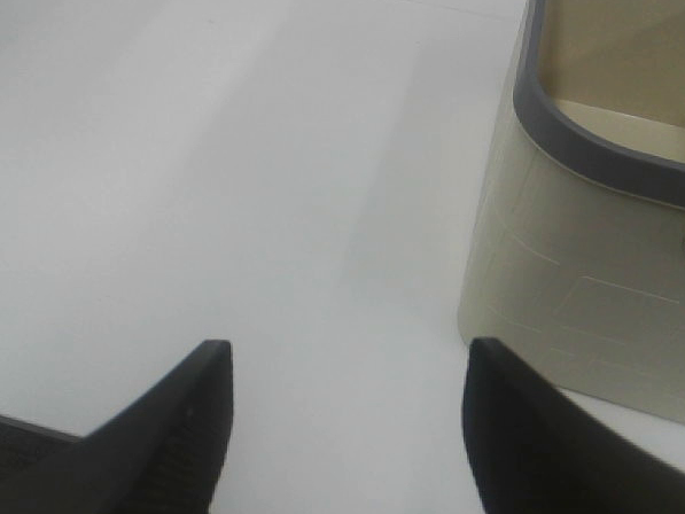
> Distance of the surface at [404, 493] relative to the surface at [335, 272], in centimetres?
15.7 centimetres
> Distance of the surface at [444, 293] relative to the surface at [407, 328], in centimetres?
4.2 centimetres
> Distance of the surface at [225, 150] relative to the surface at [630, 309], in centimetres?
33.9 centimetres
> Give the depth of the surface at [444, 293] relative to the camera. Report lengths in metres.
0.422 metres
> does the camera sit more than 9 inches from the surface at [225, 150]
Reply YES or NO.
YES
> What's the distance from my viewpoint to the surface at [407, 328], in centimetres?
40.4 centimetres
